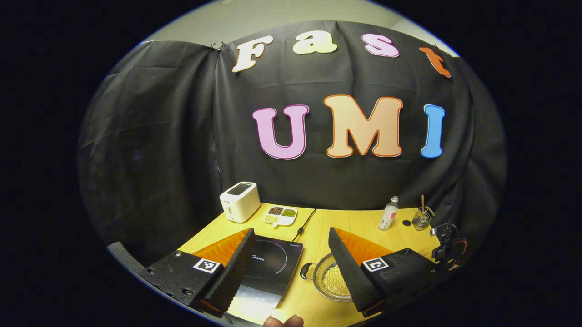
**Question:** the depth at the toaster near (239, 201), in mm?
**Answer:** I'd estimate 606 mm.

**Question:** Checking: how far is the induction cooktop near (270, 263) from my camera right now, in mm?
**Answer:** Close to 360 mm.

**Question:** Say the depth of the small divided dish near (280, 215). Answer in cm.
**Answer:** Roughly 67.7 cm from the viewpoint.

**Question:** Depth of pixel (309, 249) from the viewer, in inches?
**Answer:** Roughly 18.2 in.

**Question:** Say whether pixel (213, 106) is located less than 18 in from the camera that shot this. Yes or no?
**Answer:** No

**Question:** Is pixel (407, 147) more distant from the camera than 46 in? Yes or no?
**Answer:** No

